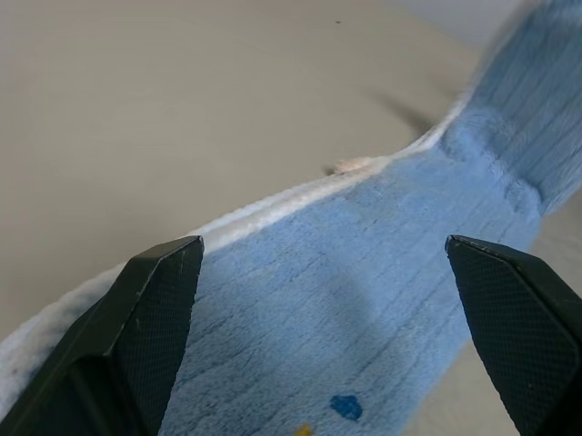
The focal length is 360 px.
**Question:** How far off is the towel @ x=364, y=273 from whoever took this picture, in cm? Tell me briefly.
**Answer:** Estimated at 15.0 centimetres.

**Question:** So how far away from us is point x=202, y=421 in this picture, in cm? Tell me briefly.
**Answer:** Its depth is about 9.8 centimetres.

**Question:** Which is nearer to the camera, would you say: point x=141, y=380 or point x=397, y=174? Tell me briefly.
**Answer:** I'd say point x=141, y=380.

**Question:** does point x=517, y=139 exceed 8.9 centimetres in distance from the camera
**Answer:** Yes.

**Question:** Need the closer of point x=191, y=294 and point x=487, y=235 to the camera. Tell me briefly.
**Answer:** Going with point x=191, y=294.

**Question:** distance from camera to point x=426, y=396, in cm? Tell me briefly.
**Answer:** I'd say 12.7 centimetres.

